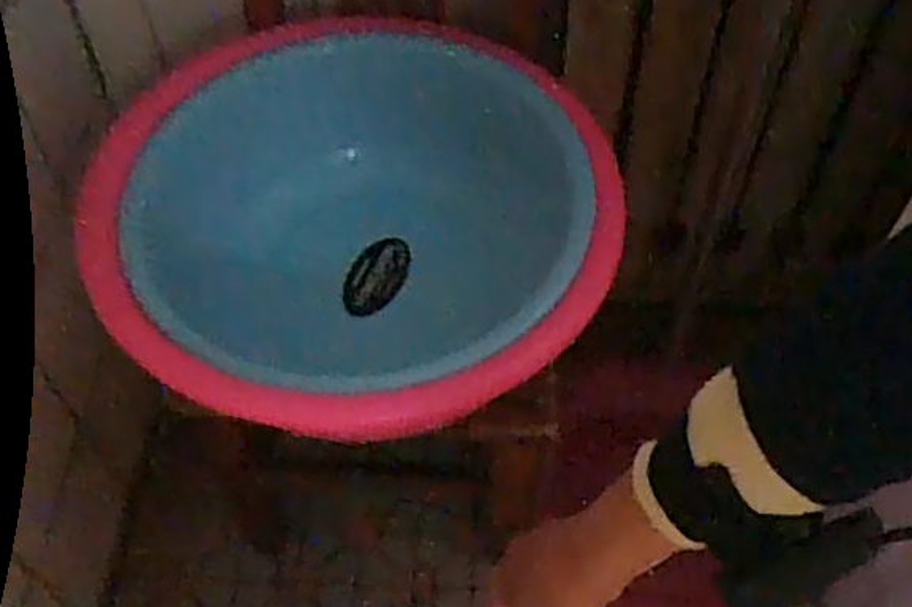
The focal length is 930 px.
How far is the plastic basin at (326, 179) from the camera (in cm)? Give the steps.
Opposite edges: (75, 223), (627, 223)
Actual size ~ 42.2 cm
Size in the image = 627 - 75 = 552 px
Distance from the camera = focal length * actual size / size in the image = 930 * 42.2 / 552 = 71.1 cm
